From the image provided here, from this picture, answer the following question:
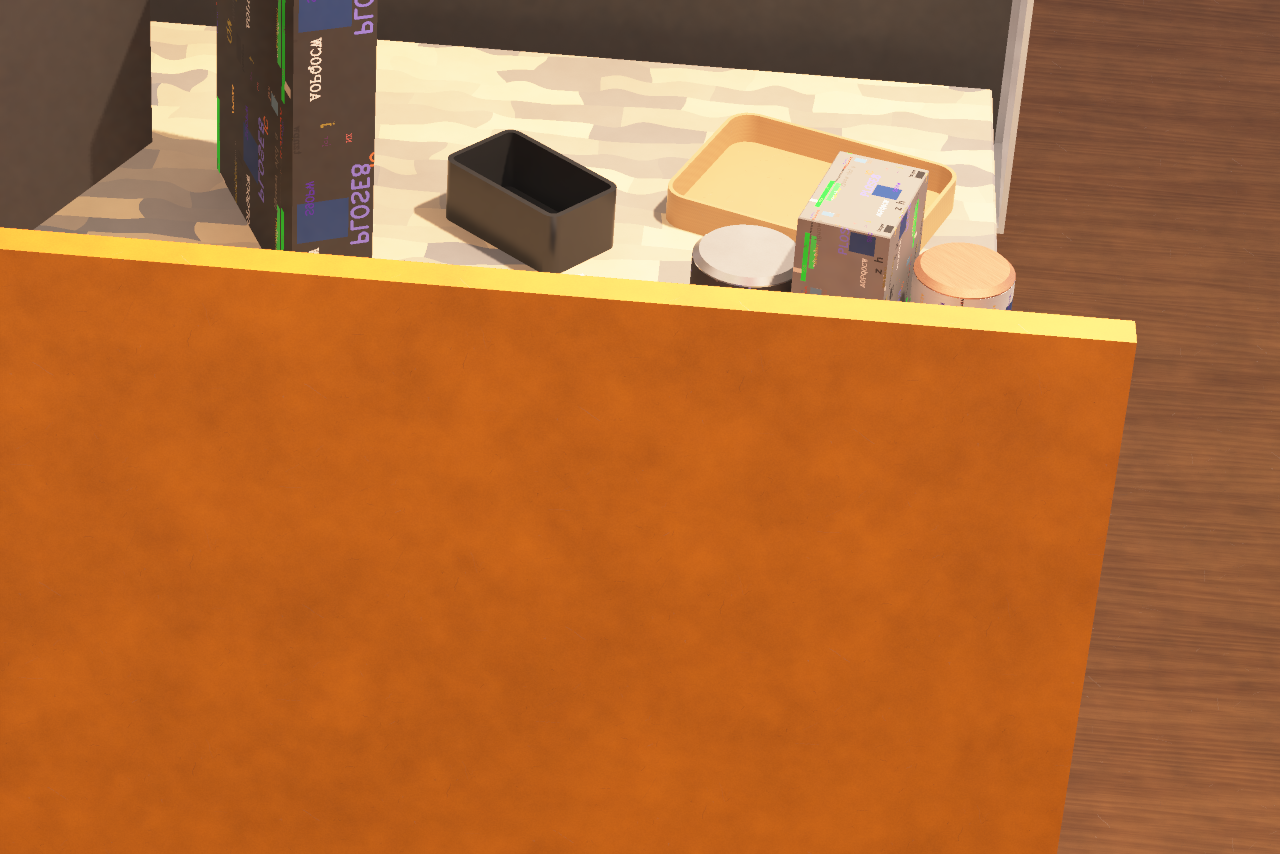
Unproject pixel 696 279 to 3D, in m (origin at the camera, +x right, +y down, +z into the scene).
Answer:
(0.037, -0.096, 2.443)

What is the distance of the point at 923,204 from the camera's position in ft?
8.030

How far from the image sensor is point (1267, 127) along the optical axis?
4.743m

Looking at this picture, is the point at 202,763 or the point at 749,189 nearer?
the point at 202,763

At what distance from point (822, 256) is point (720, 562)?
1.683ft

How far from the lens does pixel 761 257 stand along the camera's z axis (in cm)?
244.3

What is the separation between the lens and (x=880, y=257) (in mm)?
2375

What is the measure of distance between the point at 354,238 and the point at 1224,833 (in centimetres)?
137.2

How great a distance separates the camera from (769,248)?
2.453 m

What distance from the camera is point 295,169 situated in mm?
2511

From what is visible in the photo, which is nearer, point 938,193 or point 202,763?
point 202,763

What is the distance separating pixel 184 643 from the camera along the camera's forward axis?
6.444ft

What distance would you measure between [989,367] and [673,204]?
859mm

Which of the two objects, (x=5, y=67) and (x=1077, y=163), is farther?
(x=1077, y=163)

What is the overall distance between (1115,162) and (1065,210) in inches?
5.65

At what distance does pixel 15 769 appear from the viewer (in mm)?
2019

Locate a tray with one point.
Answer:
(530, 201)

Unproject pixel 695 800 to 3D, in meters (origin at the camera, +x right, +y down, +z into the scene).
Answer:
(0.030, 0.199, 2.001)
